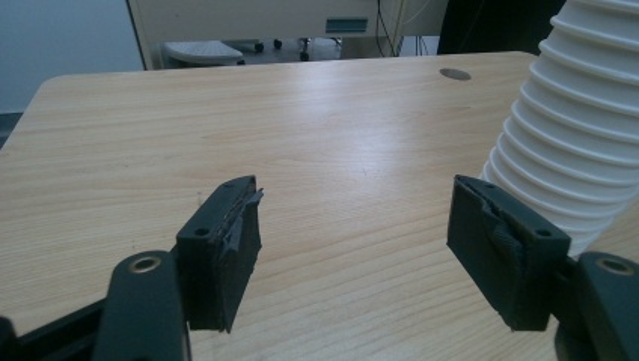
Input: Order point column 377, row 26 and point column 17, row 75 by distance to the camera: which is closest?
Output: Point column 17, row 75.
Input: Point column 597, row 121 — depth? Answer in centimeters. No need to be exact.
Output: 17 centimetres.
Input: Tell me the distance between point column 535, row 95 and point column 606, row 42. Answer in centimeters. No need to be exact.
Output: 4 centimetres.
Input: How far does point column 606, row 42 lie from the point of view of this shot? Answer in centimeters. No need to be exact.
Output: 16 centimetres.
